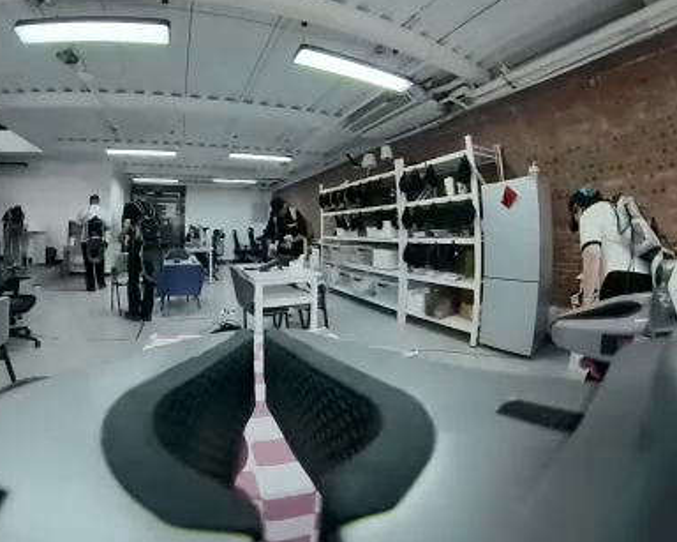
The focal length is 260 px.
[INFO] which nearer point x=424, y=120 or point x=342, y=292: point x=424, y=120
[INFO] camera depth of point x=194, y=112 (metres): 2.67
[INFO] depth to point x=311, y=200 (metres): 5.82
